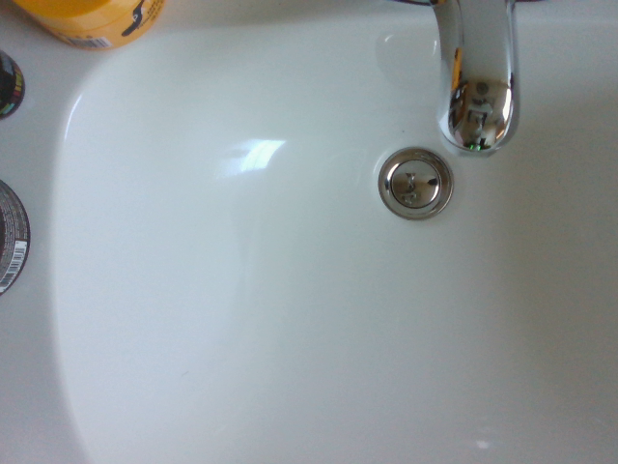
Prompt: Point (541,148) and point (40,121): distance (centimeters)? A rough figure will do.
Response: About 24 cm, straight-line.

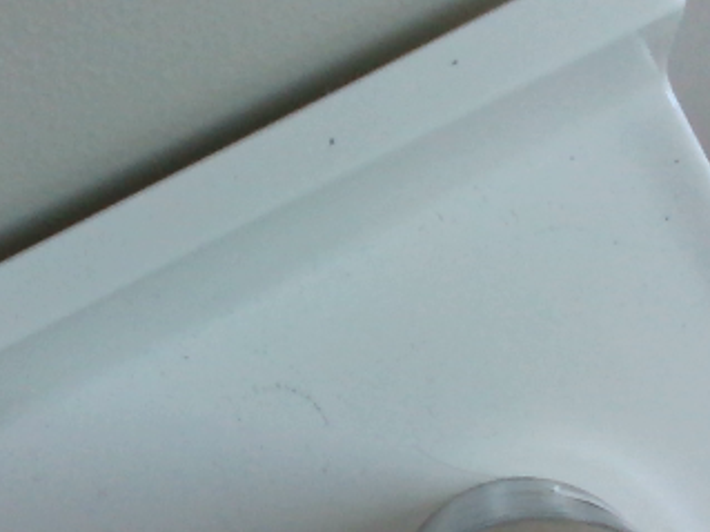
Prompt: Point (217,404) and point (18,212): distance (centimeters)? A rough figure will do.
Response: About 8 cm, straight-line.

